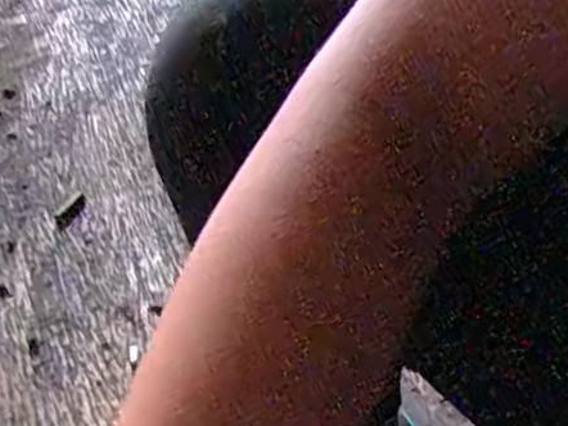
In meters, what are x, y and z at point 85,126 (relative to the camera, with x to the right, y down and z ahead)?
(-0.275, -0.119, 1.020)

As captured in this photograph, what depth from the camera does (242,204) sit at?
256 millimetres

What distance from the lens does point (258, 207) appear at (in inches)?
10.22

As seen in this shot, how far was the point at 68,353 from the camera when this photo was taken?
76.2cm

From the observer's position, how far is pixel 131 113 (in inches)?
40.97

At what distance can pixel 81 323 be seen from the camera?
788mm

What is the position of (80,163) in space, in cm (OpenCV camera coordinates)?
(-27.1, -6.4, 97.7)

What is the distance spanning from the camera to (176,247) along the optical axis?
2.825 feet

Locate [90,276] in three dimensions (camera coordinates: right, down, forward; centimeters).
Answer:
(-22.4, 7.5, 84.0)

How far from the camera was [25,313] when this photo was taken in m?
0.797

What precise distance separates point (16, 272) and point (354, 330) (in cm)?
63.7

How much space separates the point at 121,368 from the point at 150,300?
3.70 inches

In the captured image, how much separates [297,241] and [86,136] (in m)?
0.795

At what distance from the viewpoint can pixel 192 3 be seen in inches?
48.22

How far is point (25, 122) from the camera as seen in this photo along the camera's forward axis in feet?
3.318
